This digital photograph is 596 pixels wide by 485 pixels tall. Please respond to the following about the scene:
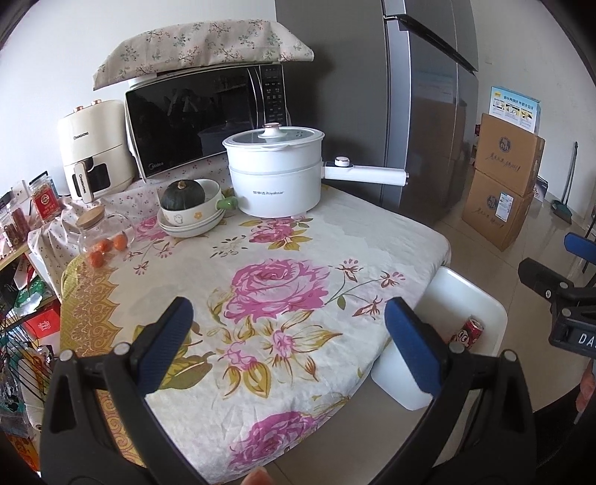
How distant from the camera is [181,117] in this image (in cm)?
48.8

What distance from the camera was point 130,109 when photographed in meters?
0.392

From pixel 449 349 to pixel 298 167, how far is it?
1.413 ft

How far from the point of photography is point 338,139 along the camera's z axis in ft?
2.405

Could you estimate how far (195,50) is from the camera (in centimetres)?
38.6

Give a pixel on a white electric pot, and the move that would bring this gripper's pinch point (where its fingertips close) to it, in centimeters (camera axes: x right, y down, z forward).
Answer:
(276, 178), offset (-2.3, -14.7, 32.3)

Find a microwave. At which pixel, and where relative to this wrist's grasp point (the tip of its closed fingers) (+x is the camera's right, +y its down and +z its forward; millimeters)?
[200,115], offset (-230, -350, 384)

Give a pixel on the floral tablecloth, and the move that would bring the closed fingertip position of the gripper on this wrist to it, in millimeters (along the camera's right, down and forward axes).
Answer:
(283, 282), offset (-7, 43, 237)

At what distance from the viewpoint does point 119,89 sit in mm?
470

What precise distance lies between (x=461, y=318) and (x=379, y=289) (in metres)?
0.286

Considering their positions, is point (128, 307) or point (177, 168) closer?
point (128, 307)

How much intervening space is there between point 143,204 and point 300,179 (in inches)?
17.55

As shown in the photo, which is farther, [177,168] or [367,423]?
[177,168]

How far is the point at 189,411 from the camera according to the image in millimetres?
195

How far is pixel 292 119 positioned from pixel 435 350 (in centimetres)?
99.4

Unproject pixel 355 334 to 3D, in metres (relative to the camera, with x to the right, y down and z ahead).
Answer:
(0.091, 0.133, 0.276)

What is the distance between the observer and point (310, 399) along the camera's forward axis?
21.3cm

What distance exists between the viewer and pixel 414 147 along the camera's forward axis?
0.537 meters

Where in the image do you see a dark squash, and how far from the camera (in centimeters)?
(182, 196), 45.3 centimeters

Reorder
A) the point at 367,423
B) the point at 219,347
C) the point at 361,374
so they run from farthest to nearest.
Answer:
the point at 367,423, the point at 219,347, the point at 361,374

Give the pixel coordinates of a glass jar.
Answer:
(94, 231)

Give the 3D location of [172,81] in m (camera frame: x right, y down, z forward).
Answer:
(-0.284, -0.377, 0.420)
